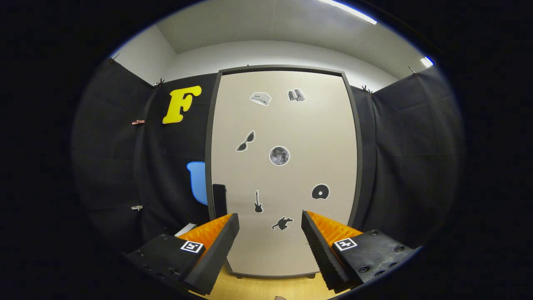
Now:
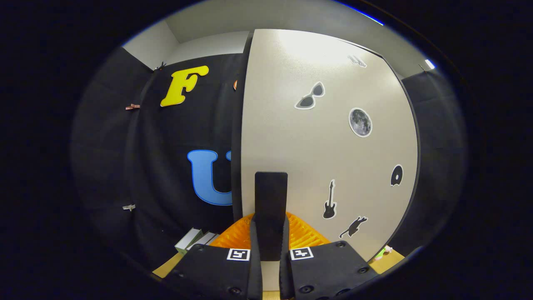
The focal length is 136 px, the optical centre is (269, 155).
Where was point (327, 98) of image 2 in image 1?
[255, 142]
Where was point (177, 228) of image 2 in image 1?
[178, 225]
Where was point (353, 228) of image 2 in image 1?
[282, 224]
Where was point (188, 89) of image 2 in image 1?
[185, 109]
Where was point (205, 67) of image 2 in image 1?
[199, 87]
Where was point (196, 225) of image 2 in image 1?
[193, 221]
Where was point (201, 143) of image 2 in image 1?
[197, 156]
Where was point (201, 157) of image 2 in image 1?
[197, 167]
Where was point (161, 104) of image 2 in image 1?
[163, 121]
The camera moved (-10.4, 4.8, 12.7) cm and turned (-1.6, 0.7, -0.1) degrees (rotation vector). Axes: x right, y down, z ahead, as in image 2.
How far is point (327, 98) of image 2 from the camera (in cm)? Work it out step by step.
Same point in image 1: (255, 142)
Lens distortion: too large to triangulate
Depth by eye ≈ 14.7 cm
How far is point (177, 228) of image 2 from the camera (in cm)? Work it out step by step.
Same point in image 1: (178, 225)
Lens distortion: too large to triangulate
Depth by eye ≈ 51.3 cm
